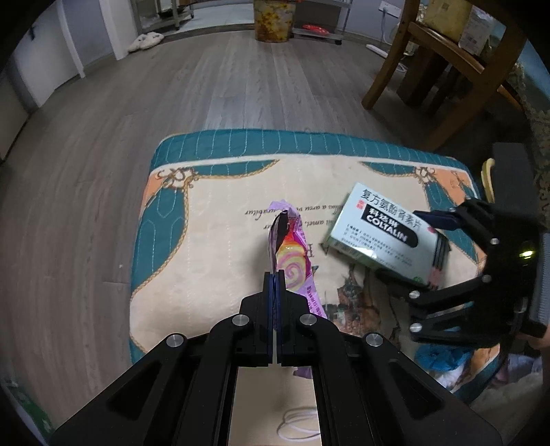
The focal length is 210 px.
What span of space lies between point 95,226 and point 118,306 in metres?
0.232

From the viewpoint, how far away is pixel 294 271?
13.2 cm

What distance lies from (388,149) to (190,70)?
0.909m

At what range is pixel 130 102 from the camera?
609 millimetres

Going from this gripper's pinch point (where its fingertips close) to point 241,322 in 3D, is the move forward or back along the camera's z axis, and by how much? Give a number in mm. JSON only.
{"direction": "back", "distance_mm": 55}

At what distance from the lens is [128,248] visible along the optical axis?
0.407m

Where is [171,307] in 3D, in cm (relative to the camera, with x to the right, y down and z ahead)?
(-9.4, 7.3, 16.4)

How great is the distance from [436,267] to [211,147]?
0.273 meters

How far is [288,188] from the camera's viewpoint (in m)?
0.217

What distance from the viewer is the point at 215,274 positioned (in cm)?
18.0

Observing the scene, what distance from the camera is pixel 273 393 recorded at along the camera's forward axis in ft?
0.472

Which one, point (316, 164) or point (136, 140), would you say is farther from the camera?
point (136, 140)

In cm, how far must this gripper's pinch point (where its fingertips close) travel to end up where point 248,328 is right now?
5.8

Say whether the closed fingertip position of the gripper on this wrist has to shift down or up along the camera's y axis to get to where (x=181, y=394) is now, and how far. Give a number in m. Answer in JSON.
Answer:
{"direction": "down", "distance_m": 0.021}

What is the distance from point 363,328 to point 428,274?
81 millimetres

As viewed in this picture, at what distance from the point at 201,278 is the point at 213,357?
12.9cm

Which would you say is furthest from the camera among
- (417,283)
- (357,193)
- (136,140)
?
(136,140)

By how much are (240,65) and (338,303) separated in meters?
0.965

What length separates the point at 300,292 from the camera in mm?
134

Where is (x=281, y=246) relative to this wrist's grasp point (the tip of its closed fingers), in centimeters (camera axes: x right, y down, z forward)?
(0.4, -2.2, 0.1)

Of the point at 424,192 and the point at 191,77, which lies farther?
the point at 191,77

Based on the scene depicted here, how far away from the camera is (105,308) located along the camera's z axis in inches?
13.70

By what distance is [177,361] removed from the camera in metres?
0.054

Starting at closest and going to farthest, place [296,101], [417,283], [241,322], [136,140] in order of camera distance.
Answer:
1. [241,322]
2. [417,283]
3. [136,140]
4. [296,101]

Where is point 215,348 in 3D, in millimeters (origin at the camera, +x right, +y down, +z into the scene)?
(-20, 41, 61)

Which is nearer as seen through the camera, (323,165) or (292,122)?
(323,165)

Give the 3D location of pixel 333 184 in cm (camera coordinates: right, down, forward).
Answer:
(6.4, -4.7, 22.3)
